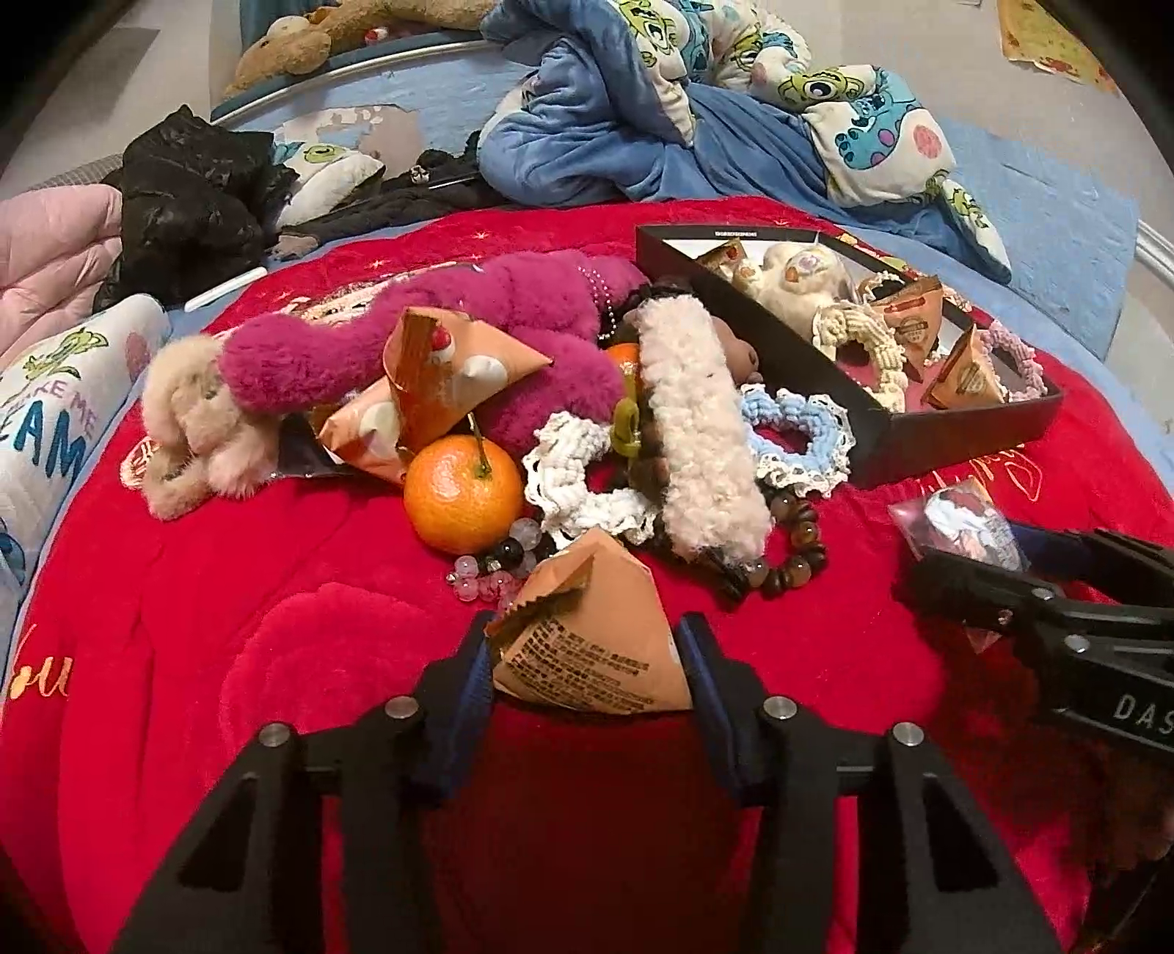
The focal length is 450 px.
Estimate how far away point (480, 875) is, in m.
0.08
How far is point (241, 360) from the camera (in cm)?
12.5
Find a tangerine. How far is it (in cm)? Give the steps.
Position in the image: (462, 498)
Edges: (462, 435), (462, 554)
Apparent span = 554 − 435 = 119 px
True span ≈ 3.8 cm
Distance = focal length × true span ÷ apparent span = 450 × 3.8 ÷ 119 = 14.4 cm
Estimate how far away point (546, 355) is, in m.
0.16
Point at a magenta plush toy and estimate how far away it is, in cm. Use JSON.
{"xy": [279, 365], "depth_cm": 13.3}
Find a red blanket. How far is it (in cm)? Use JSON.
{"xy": [299, 604], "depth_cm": 12.6}
